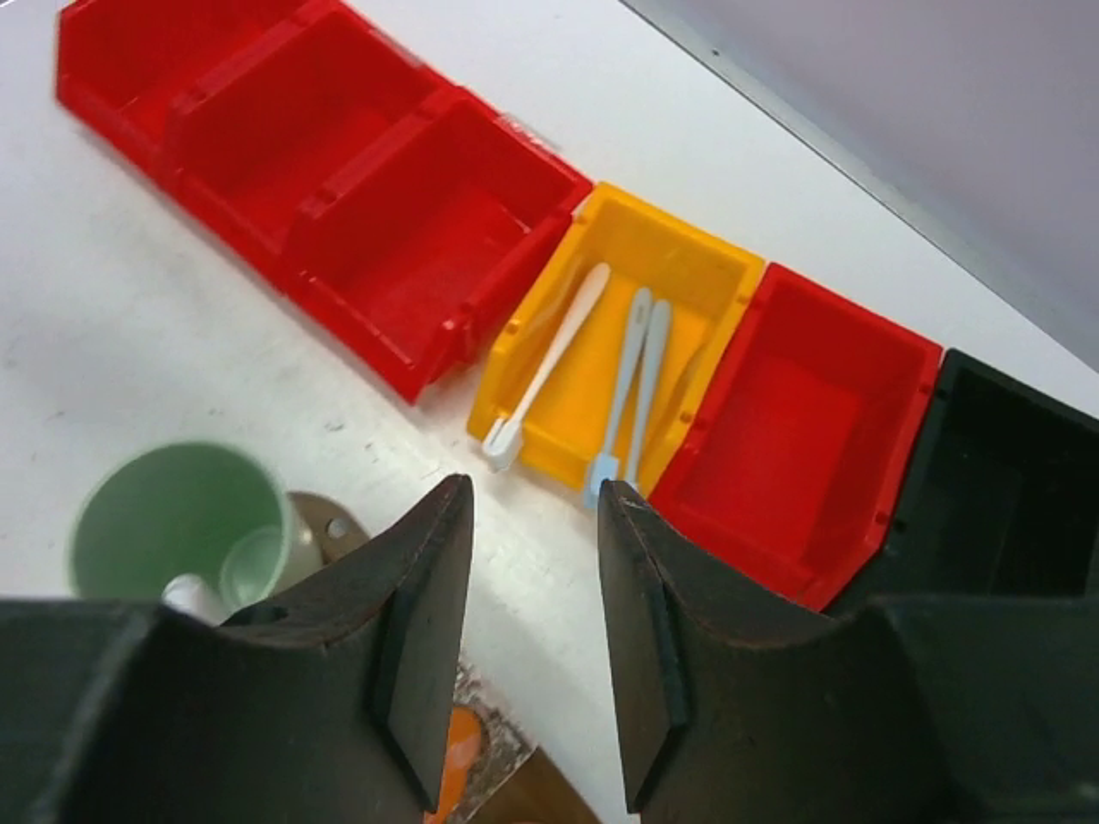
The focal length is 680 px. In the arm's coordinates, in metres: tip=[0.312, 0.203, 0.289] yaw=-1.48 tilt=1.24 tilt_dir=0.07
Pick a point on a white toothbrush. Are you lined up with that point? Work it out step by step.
White toothbrush: at (502, 447)
Where the gripper would land if lowered straight down: (508, 610)
Gap right in the picture: about -0.006 m
Gap up in the picture: about 0.085 m
Picture right, in the arm's axes = (cos(yaw), sin(yaw)) = (cos(-1.48), sin(-1.48)) = (0.091, -0.996)
Picture up, in the arm's axes = (-sin(yaw), cos(yaw)) = (0.996, 0.091)
Move = gap right * picture right + gap up * picture up = -0.006 * (0.091, -0.996) + 0.085 * (0.996, 0.091) = (0.084, 0.014) m
New position = tip + move = (0.312, 0.203) + (0.084, 0.014) = (0.396, 0.217) m
Distance to move = sqrt(0.084^2 + 0.014^2) = 0.085 m
Lined up (within 0.02 m)? 0.085 >= 0.02, so no
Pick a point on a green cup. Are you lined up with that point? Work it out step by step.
Green cup: at (193, 507)
Where the gripper would land if lowered straight down: (508, 610)
Gap right in the picture: about -0.156 m
Gap up in the picture: about 0.037 m
Picture right, in the arm's axes = (cos(yaw), sin(yaw)) = (cos(-1.48), sin(-1.48)) = (0.091, -0.996)
Picture up, in the arm's axes = (-sin(yaw), cos(yaw)) = (0.996, 0.091)
Move = gap right * picture right + gap up * picture up = -0.156 * (0.091, -0.996) + 0.037 * (0.996, 0.091) = (0.023, 0.159) m
New position = tip + move = (0.312, 0.203) + (0.023, 0.159) = (0.335, 0.362) m
Distance to move = sqrt(0.023^2 + 0.159^2) = 0.161 m
Lined up (within 0.02 m)? 0.161 >= 0.02, so no
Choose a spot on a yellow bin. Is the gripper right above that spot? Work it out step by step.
Yellow bin: at (655, 249)
Where the gripper would land if lowered straight down: (508, 610)
Gap right in the picture: about 0.092 m
Gap up in the picture: about 0.230 m
Picture right, in the arm's axes = (cos(yaw), sin(yaw)) = (cos(-1.48), sin(-1.48)) = (0.091, -0.996)
Picture up, in the arm's axes = (-sin(yaw), cos(yaw)) = (0.996, 0.091)
Move = gap right * picture right + gap up * picture up = 0.092 * (0.091, -0.996) + 0.230 * (0.996, 0.091) = (0.237, -0.071) m
New position = tip + move = (0.312, 0.203) + (0.237, -0.071) = (0.549, 0.132) m
Distance to move = sqrt(0.237^2 + (-0.071)^2) = 0.247 m
Lined up (within 0.02 m)? 0.247 >= 0.02, so no
